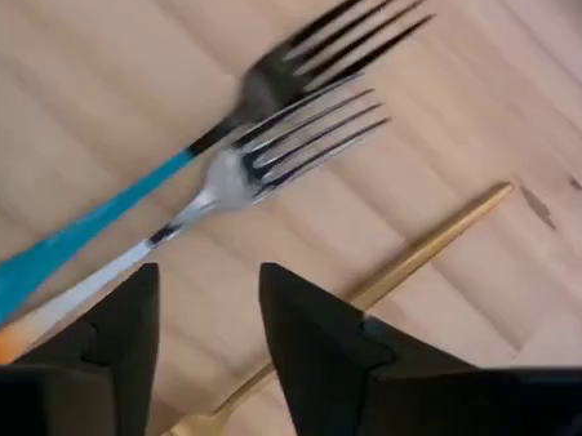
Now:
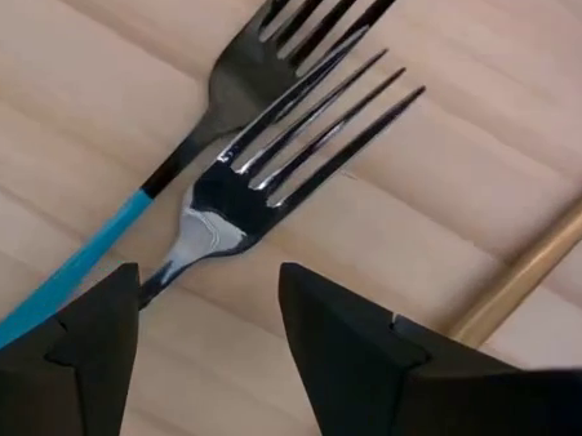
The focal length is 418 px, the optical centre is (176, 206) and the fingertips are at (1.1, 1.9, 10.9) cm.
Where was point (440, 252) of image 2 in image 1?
[372, 230]
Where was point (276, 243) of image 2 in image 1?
[266, 207]
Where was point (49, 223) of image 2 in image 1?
[103, 166]
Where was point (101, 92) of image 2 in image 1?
[161, 73]
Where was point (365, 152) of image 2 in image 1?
[339, 154]
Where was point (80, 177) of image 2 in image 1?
[134, 134]
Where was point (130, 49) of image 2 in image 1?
[189, 46]
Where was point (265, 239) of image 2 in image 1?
[258, 203]
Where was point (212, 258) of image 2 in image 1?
[220, 211]
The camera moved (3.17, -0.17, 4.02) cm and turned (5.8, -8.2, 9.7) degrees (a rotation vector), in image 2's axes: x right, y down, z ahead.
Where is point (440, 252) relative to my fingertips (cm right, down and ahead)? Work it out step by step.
In image 1: (372, 230)
Lens distortion: small
Corrected for the turn = (372, 230) rotated by (-5.8, 8.2, -9.7) degrees = (458, 235)
Shift in x = 458 − 440 = 18 px
Pixels from centre = 458 − 176 = 282 px
Depth = (focal length × move right − pixels from centre × move ahead) / shift = (418 × 3.17 − 282 × 4.02) / 18 = (1325.06 − 1133.64) / 18 = 191.42 / 18 = 10.6 cm
Right of the camera = (x − centre x) × depth / focal length = (440 − 176) × 10.6 / 418 = 6.7 cm
Down from the camera = (y − centre y) × depth / focal length = (252 − 206) × 10.6 / 418 = 1.2 cm
Offset = (right, down, depth) − fingertips = (6.7, 1.2, 10.6) − (1.1, 1.9, 10.9) = (5.6, -0.7, -0.3) cm
Between the fingers? no
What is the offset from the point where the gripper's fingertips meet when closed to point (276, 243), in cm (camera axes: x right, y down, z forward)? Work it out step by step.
In image 1: (266, 207)
Lens distortion: small
Corrected for the turn = (266, 207) rotated by (-5.8, 8.2, -9.7) degrees = (334, 229)
Shift in x = 334 − 276 = 58 px
Pixels from centre = 334 − 176 = 158 px
Depth = (focal length × move right − pixels from centre × move ahead) / shift = (418 × 3.17 − 158 × 4.02) / 58 = (1325.06 − 635.16) / 58 = 689.9 / 58 = 11.9 cm
Right of the camera = (x − centre x) × depth / focal length = (276 − 176) × 11.9 / 418 = 2.8 cm
Down from the camera = (y − centre y) × depth / focal length = (243 − 206) × 11.9 / 418 = 1.1 cm
Offset = (right, down, depth) − fingertips = (2.8, 1.1, 11.9) − (1.1, 1.9, 10.9) = (1.7, -0.8, 1.0) cm
Between the fingers? maybe
